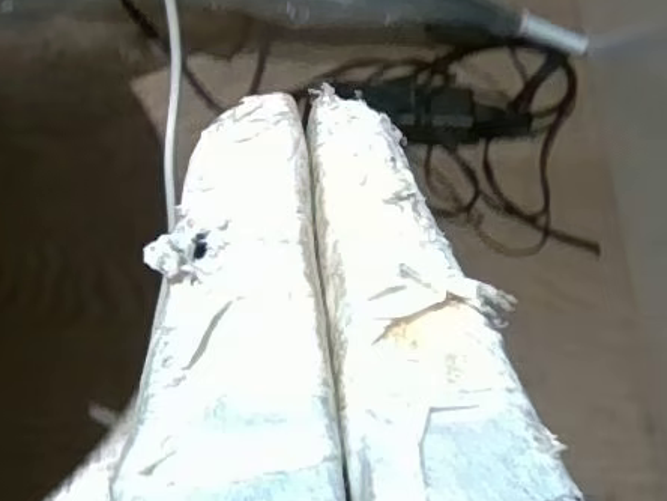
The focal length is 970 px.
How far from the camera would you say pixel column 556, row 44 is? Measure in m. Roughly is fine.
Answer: 0.82 m
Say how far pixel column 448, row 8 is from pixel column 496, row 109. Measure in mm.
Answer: 92 mm
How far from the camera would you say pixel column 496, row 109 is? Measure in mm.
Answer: 808 mm
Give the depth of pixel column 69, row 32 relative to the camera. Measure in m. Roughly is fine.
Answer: 0.81 m
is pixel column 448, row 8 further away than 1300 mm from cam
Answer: No
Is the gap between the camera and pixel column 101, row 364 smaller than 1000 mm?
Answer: Yes
